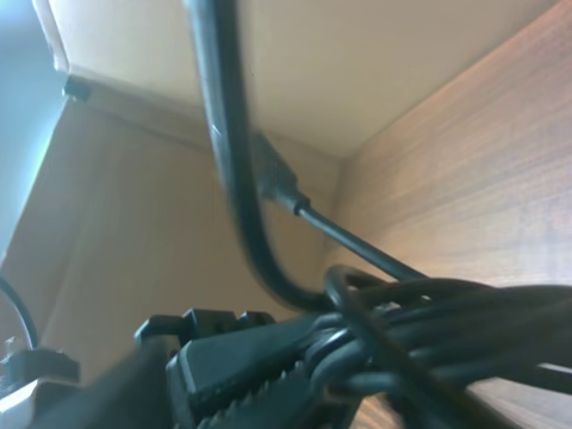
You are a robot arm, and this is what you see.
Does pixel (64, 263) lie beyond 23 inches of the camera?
yes
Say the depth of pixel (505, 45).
23 inches
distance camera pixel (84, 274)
36 inches
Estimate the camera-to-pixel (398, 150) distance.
32 inches
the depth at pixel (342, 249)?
36 inches
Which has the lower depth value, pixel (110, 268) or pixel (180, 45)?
pixel (180, 45)
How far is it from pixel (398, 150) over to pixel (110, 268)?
28 inches
